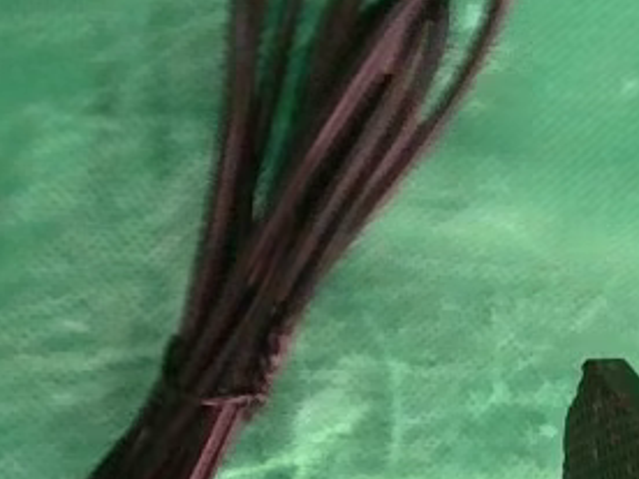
distance camera point (253, 339)
[1] 17.4cm
[2] 174.4cm
[3] 81.0cm
[4] 37.6cm
=> [1] 17.4cm
distance camera point (56, 47)
[1] 7.7cm
[2] 16.8cm
=> [2] 16.8cm
distance camera point (628, 49)
[1] 10.7cm
[2] 19.5cm
=> [2] 19.5cm
